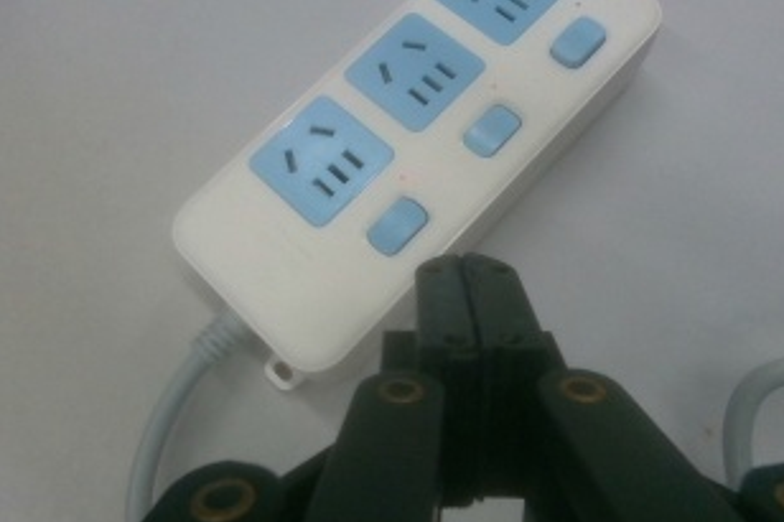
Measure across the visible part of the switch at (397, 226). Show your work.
Real span: about 1.8 cm
Edges: (376, 248), (419, 205)
Span in the image = sqrt((419 - 376)^2 + (248 - 205)^2) = 61 px
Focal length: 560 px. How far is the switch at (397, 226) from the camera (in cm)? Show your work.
Depth = focal length * real span / span in the image = 560 * 1.8 / 61 = 16.5 cm
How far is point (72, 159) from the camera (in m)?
0.210
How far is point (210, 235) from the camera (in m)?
0.165
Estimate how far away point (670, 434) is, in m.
0.168
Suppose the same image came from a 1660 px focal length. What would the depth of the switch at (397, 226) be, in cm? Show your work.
Depth = focal length * real span / span in the image = 1660 * 1.8 / 61 = 49.0 cm
